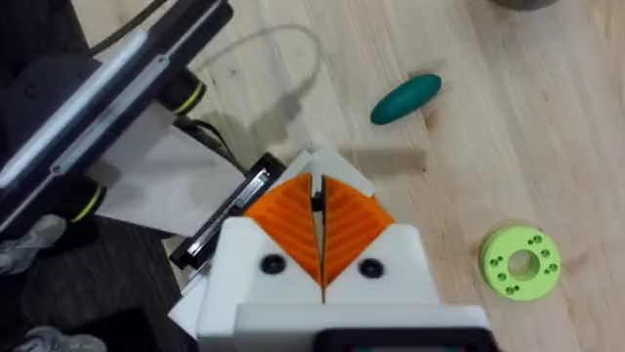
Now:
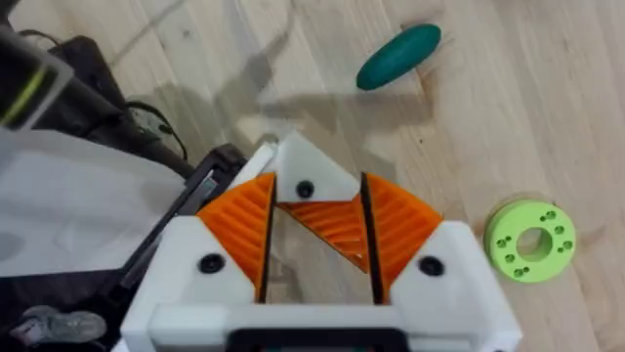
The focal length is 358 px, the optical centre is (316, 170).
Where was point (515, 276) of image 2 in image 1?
[506, 293]
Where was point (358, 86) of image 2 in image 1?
[372, 121]
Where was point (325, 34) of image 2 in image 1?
[346, 78]
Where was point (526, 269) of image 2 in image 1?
[517, 287]
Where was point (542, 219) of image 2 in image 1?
[529, 242]
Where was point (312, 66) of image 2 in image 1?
[334, 103]
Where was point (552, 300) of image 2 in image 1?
[542, 320]
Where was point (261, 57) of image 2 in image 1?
[292, 94]
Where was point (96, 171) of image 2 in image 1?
[196, 157]
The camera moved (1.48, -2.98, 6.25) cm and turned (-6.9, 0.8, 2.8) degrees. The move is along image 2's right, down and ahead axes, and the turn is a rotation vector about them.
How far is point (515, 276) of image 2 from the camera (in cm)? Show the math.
Match in image 1: (506, 293)
Lens distortion: small
Without the rotation = (506, 293) rotated by (6.9, -0.8, -2.8) degrees = (498, 237)
Parallax in y = 237 - 276 = -39 px
Pixels from centre = 237 - 170 = 67 px
Depth = (focal length * move down - pixels from centre * move ahead) / parallax = (358 * (-2.98) - 67 * 6.25) / (-39) = (-1066.84 - 418.75) / (-39) = -1485.59 / (-39) = 38.1 cm
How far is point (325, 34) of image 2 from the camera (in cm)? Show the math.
Match in image 1: (346, 78)
Lens distortion: small
Without the rotation = (346, 78) rotated by (6.9, -0.8, -2.8) degrees = (336, 29)
Parallax in x = 336 - 325 = 11 px
Pixels from centre = 336 - 316 = 20 px
Depth = (focal length * move right - pixels from centre * move ahead) / parallax = (358 * 1.48 - 20 * 6.25) / 11 = (529.84 - 125) / 11 = 404.84 / 11 = 36.8 cm
